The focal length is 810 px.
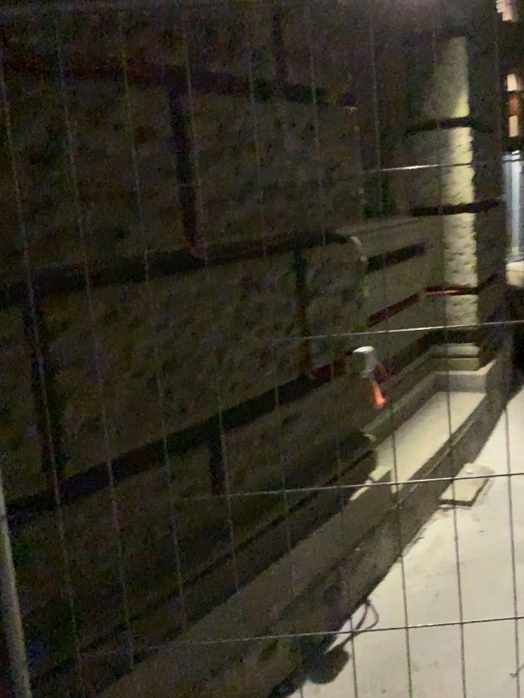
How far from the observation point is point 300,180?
2.81 metres

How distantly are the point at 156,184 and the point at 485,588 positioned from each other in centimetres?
208

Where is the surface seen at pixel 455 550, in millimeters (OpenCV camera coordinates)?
(580, 605, 2413)

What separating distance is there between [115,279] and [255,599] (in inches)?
46.6

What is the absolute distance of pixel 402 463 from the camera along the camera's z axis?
12.4 ft

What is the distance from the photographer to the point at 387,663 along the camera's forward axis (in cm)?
266

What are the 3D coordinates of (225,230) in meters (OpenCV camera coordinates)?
(-0.11, -0.36, 2.44)

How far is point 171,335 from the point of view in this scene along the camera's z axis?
2276 millimetres

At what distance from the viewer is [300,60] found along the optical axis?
2.87 m

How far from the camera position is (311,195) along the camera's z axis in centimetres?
288

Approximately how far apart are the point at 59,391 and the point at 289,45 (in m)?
1.56

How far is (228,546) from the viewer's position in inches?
73.2

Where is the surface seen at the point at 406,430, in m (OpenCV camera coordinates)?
(0.75, 0.42, 4.18)

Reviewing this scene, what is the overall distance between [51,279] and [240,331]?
2.40 ft

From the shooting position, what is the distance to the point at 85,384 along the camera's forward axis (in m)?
1.94

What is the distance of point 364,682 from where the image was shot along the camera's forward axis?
255cm
